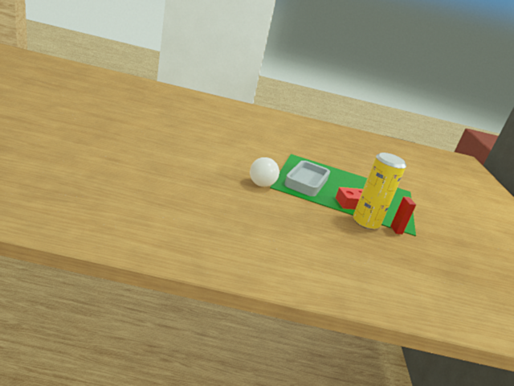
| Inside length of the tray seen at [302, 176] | 10.4 cm |
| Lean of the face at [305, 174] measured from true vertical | 90° |
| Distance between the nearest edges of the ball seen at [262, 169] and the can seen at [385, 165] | 15.9 cm |
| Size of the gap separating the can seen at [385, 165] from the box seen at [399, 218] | 2.2 cm |
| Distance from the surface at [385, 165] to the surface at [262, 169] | 22.2 cm |
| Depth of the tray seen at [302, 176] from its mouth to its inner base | 1.5 cm |
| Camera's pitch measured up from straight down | 62° |
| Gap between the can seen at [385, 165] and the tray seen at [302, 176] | 8.7 cm |
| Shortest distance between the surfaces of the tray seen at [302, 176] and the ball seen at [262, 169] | 2.5 cm |
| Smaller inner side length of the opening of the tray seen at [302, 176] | 5.7 cm |
